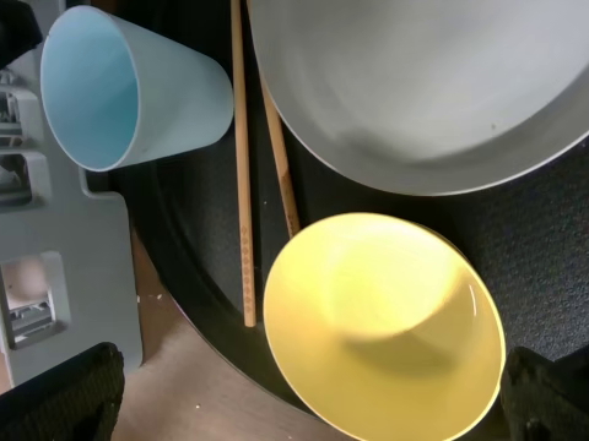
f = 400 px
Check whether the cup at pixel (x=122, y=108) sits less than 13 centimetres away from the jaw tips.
No
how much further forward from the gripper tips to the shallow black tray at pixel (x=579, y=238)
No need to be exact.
9 centimetres
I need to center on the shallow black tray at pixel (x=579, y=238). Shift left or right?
Right
